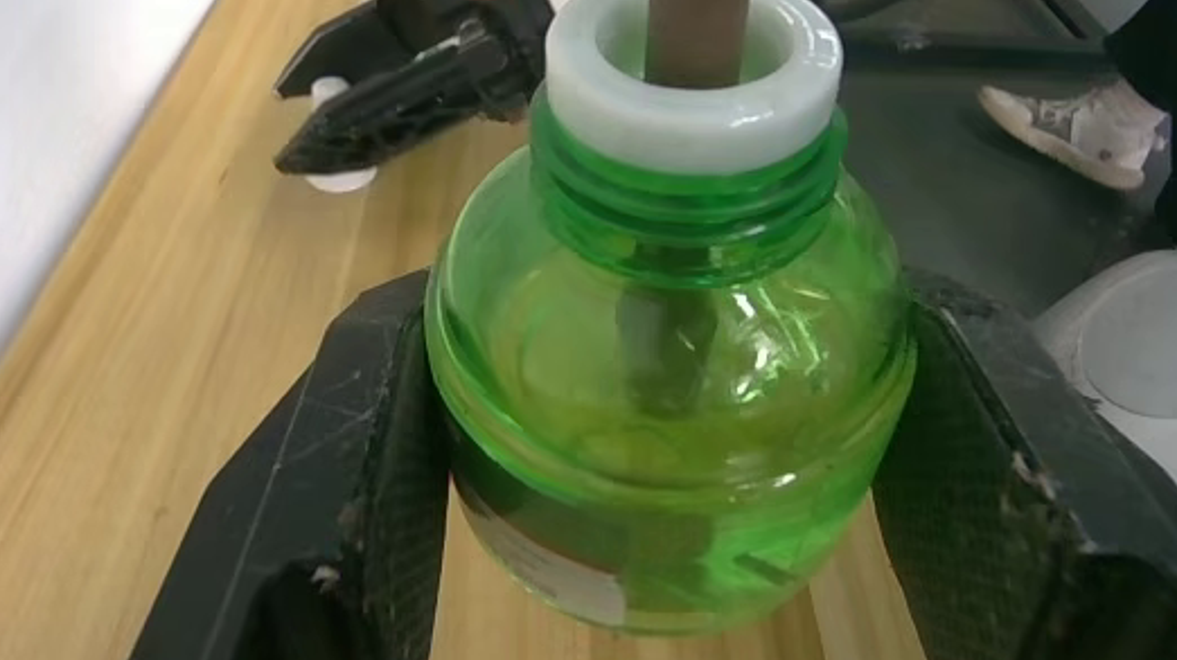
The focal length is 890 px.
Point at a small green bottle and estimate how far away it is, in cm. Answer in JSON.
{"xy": [670, 341], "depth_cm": 6.7}
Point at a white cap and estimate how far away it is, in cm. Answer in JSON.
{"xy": [745, 127], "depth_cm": 5.9}
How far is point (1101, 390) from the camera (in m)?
0.32
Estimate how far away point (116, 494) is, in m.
0.24
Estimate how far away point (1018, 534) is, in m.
0.06
